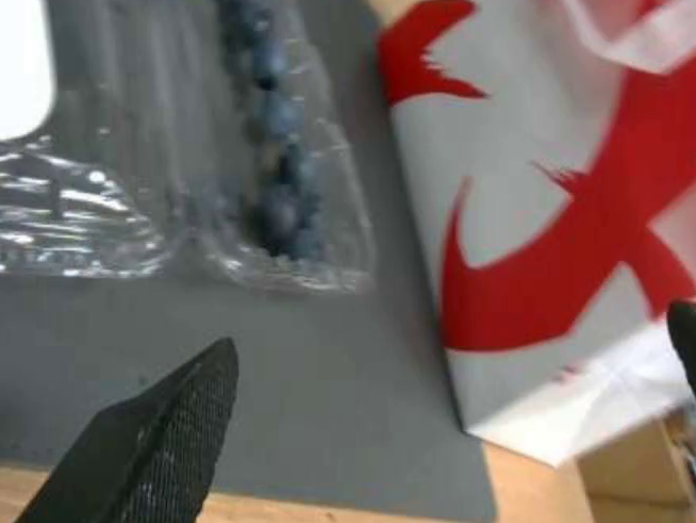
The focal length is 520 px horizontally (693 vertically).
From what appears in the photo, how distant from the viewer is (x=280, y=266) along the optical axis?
225 mm

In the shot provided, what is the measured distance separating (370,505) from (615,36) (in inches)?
9.71

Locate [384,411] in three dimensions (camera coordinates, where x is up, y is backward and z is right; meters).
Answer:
(-0.055, -0.251, 0.019)

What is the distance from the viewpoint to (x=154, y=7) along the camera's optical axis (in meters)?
0.236

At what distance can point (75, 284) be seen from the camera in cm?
15.4

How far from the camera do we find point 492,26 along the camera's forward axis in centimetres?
38.6

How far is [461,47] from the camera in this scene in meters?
0.402

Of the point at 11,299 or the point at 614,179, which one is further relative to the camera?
the point at 614,179

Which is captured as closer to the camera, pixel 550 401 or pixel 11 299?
pixel 11 299

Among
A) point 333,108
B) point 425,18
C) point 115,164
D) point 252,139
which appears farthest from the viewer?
point 425,18

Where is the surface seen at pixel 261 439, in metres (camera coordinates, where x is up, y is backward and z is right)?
(-0.047, -0.183, -0.030)

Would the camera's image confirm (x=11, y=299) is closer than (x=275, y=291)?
Yes

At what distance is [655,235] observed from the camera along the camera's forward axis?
10.10 inches

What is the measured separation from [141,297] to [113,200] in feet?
0.089

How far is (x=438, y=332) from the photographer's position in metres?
0.338

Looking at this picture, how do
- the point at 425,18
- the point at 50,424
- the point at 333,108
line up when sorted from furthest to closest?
the point at 425,18
the point at 333,108
the point at 50,424

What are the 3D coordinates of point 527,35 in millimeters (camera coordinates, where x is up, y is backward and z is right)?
(120, -358, 128)

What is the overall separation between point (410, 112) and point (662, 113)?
0.197 m

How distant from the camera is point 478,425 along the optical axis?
12.10 inches

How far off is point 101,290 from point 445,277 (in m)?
0.237

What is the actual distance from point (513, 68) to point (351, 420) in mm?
232

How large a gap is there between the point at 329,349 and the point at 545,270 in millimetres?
141

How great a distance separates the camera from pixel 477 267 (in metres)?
0.334
